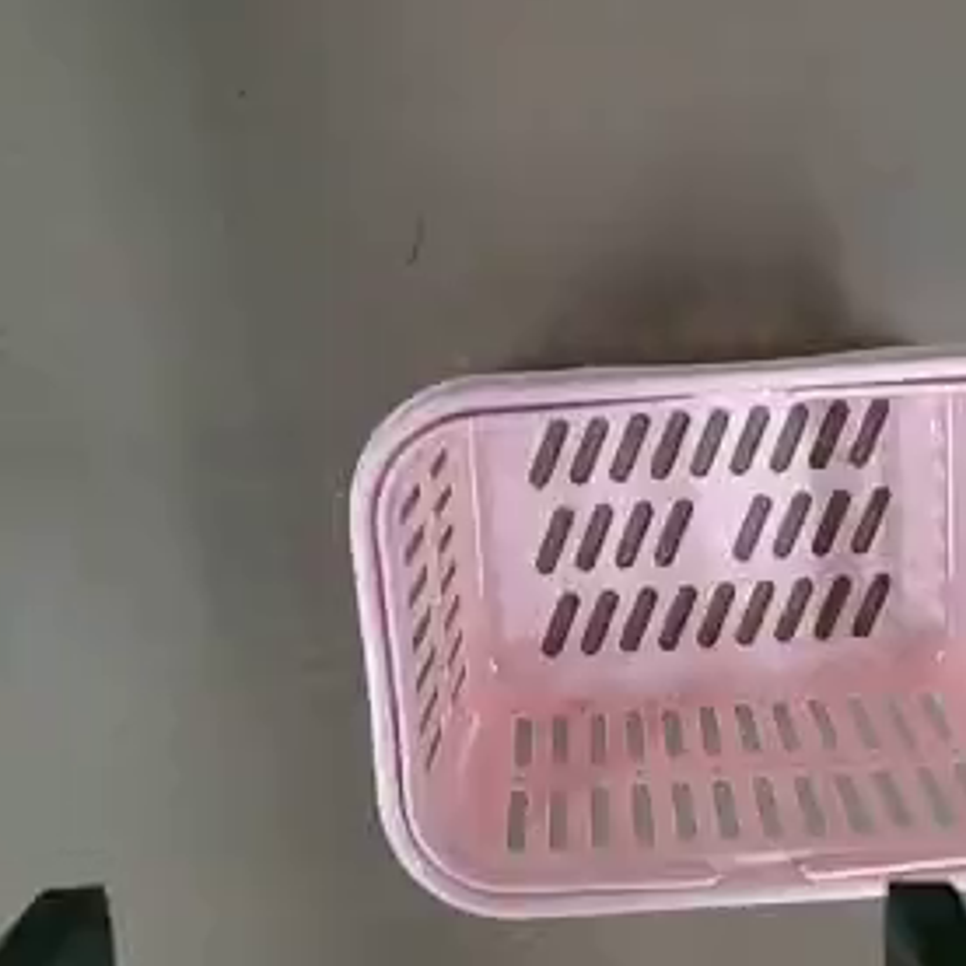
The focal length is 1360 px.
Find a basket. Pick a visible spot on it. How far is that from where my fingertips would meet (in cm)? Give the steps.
Where the fingertips would meet: pixel (511, 894), depth ≈ 15.6 cm
Basket: pixel (726, 631), depth ≈ 62.6 cm
Ahead = object depth − fingertip depth = 62.6 − 15.6 = 47.0 cm
Right of the fingertips ≈ 7.3 cm
Down from the fingertips ≈ 4.3 cm
Distance = √(ahead² + right² + down²) = √(47.0² + 7.3² + 4.3²) = 47.8 cm
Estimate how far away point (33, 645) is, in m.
0.635
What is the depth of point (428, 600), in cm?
52.5
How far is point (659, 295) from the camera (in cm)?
59.7
